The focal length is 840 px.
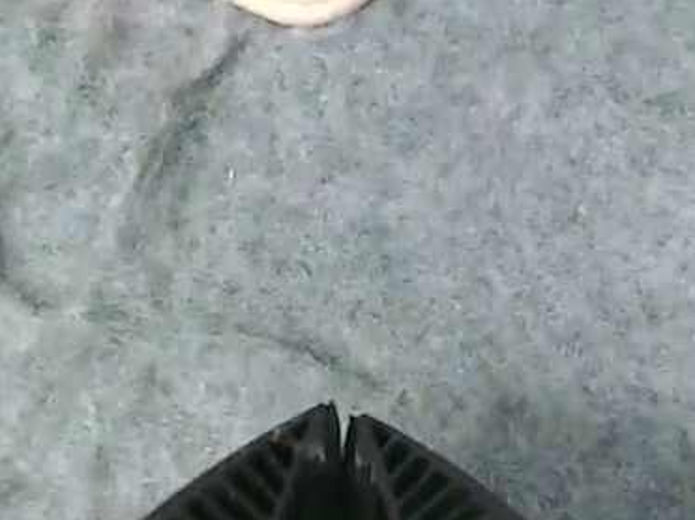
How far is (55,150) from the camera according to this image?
19.7 cm

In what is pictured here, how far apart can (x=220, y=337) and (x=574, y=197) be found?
0.259 feet

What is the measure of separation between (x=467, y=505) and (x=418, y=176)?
9.3 centimetres

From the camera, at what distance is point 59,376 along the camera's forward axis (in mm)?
176

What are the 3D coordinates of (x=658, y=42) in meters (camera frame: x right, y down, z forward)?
(0.069, -0.048, 0.185)

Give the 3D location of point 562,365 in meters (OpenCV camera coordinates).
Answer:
(0.042, 0.021, 0.162)

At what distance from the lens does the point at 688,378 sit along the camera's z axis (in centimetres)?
15.7

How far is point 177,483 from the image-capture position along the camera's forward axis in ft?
0.538

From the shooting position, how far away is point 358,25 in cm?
19.9

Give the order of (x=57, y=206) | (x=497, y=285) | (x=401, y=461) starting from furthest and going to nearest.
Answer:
(x=57, y=206) → (x=497, y=285) → (x=401, y=461)

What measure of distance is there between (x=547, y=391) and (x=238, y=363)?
62mm

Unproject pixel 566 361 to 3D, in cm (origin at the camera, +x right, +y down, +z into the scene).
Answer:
(4.3, 2.0, 16.2)

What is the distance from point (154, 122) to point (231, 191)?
0.026 metres

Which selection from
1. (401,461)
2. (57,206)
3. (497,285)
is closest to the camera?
(401,461)

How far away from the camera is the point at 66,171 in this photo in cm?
19.5

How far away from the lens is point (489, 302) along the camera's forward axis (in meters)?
0.169

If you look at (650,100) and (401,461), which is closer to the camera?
(401,461)

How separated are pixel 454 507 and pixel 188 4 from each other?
0.147m

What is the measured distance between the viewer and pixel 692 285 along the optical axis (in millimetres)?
164

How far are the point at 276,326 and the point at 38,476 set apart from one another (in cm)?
5.4

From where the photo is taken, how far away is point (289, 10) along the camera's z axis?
7.80 inches

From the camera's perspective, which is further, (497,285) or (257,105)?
(257,105)

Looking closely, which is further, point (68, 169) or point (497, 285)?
point (68, 169)
